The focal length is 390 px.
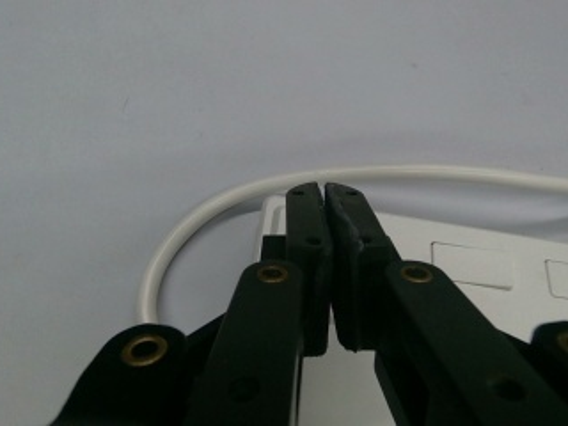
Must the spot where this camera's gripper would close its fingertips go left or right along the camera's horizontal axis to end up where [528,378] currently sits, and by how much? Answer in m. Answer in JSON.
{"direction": "right", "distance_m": 0.020}

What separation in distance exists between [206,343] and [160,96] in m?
0.149

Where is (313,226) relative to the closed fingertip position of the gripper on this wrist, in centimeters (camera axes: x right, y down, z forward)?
(-0.6, 0.1, -2.2)

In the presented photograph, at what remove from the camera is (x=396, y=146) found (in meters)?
0.187

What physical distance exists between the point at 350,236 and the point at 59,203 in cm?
13.0

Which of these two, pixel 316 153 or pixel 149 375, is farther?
pixel 316 153

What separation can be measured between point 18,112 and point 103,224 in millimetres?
70

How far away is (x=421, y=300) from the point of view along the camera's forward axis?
68mm

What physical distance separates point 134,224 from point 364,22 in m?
0.170

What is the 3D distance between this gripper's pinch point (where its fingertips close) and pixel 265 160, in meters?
0.073

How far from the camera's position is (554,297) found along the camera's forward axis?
0.134 meters

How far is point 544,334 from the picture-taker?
6.1 cm

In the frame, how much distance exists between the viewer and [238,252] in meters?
0.157

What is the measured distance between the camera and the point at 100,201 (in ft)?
0.528

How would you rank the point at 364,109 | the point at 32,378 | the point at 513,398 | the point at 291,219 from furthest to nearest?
the point at 364,109
the point at 32,378
the point at 291,219
the point at 513,398

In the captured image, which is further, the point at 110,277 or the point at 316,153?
the point at 316,153

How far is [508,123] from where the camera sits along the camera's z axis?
0.200 m

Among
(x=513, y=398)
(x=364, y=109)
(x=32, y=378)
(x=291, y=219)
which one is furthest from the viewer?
(x=364, y=109)

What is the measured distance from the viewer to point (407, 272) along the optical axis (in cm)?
7.7

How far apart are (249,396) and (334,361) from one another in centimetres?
5.6

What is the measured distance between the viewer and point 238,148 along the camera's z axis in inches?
7.01

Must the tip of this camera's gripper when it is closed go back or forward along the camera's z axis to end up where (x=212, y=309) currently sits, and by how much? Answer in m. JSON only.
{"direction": "forward", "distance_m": 0.035}

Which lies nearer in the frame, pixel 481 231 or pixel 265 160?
pixel 481 231

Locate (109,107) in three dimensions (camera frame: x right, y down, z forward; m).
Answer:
(-0.081, -0.049, 0.180)

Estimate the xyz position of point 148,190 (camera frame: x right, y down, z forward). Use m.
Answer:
(-0.057, -0.009, 0.165)

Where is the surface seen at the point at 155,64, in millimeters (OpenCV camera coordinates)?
(-64, -74, 194)

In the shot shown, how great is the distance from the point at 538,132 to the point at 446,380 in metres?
0.196
